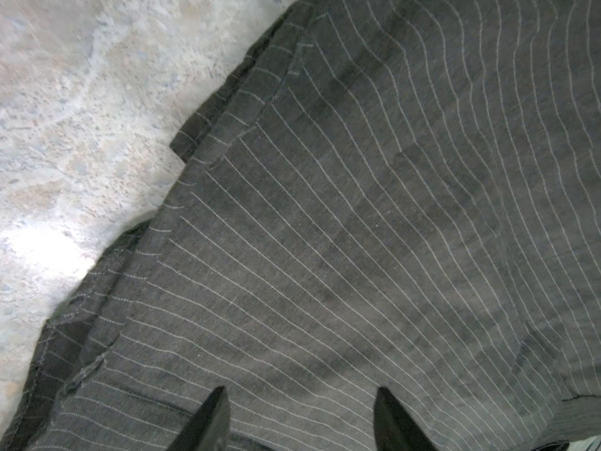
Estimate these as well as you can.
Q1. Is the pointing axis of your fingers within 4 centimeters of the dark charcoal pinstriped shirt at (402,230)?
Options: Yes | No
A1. No

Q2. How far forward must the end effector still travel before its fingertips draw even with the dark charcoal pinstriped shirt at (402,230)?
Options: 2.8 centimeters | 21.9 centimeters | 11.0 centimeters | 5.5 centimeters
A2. 11.0 centimeters

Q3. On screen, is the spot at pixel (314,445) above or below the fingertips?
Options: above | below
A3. below

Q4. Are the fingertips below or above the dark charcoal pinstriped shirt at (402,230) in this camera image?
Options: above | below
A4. below

